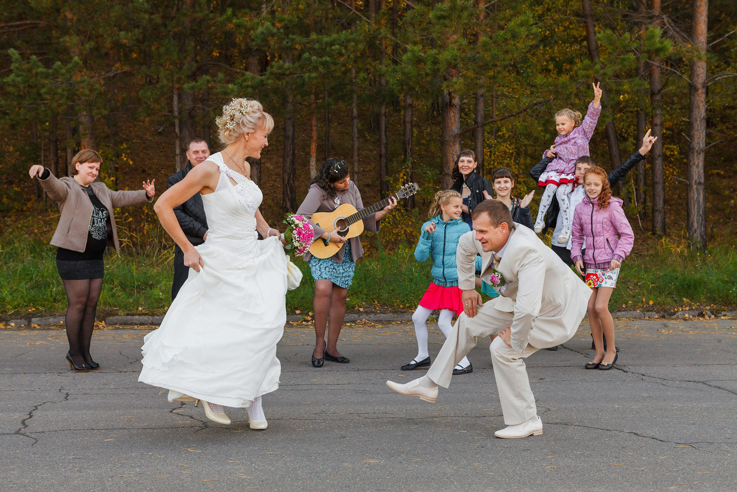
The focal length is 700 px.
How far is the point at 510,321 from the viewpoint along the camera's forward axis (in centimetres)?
518

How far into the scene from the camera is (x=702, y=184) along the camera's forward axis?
16.1 meters

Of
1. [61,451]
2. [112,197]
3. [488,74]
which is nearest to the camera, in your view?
[61,451]

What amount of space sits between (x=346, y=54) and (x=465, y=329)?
12.5 m

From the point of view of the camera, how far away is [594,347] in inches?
325

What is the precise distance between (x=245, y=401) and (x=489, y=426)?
1.81m

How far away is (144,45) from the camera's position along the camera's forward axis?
1858 centimetres

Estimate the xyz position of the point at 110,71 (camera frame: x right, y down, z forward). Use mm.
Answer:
(-6987, -4722, 18984)

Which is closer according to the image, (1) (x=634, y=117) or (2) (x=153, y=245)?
(2) (x=153, y=245)

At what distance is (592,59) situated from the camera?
19.5m

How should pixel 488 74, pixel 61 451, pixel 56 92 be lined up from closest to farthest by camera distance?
pixel 61 451 < pixel 488 74 < pixel 56 92

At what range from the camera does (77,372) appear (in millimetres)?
7027

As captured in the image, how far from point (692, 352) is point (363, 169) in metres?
20.7

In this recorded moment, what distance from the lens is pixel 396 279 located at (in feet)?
38.2

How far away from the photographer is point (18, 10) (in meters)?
19.6

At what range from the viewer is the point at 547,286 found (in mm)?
4914

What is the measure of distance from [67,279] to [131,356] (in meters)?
1.26

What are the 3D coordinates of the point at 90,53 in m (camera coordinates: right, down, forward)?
(-7.33, -5.06, 18.47)

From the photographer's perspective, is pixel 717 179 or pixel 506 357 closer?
pixel 506 357

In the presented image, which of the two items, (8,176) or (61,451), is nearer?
(61,451)

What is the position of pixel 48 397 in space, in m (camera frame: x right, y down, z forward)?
(-2.75, 1.30, 6.02)

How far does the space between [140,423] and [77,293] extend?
90.9 inches

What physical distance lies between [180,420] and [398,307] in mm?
5792
